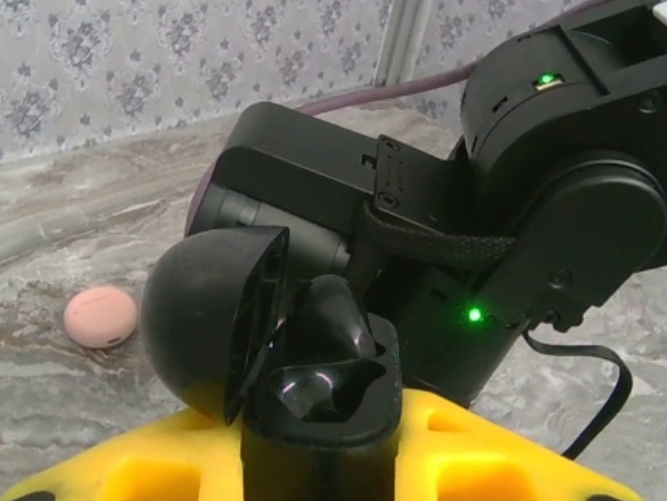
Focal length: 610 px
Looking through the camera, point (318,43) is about 79.8 centimetres away.
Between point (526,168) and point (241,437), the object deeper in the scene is point (526,168).
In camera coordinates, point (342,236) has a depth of 18.1 centimetres.
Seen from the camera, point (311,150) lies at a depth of 17.8 centimetres.
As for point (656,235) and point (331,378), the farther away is point (656,235).
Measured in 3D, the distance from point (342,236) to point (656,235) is 8.3 centimetres.
